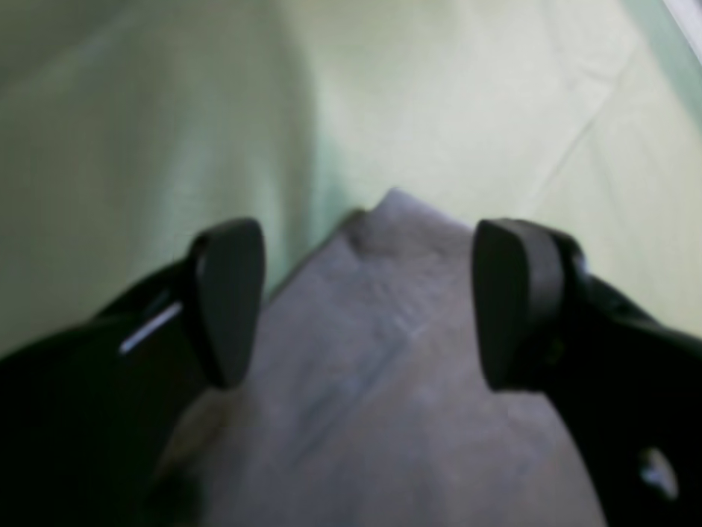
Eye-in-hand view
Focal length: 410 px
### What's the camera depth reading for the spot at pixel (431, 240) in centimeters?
24.6 cm.

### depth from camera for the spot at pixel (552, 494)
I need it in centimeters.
25.6 cm.

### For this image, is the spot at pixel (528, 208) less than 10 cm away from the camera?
No.

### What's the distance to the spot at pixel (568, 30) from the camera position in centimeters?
33.0 cm.

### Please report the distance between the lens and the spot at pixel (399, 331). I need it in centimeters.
22.8 cm.

